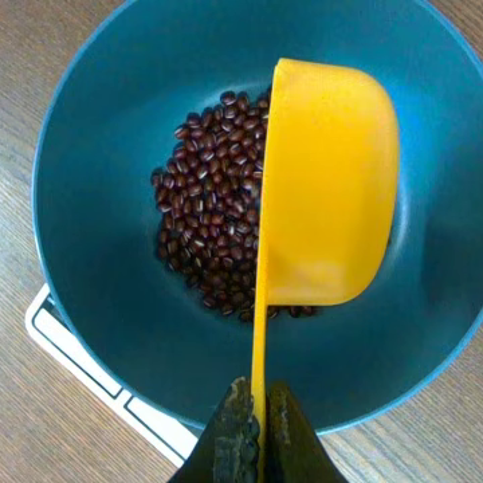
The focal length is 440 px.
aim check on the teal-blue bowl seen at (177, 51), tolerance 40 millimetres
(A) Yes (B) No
(B)

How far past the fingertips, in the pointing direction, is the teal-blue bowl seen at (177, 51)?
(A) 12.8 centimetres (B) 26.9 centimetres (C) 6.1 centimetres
(A)

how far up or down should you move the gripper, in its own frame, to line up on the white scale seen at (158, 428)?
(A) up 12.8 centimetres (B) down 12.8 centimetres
(B)

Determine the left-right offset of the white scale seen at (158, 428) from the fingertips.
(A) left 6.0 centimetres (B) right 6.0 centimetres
(A)

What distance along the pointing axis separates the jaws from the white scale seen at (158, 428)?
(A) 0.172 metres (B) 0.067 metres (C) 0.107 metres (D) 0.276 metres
(C)

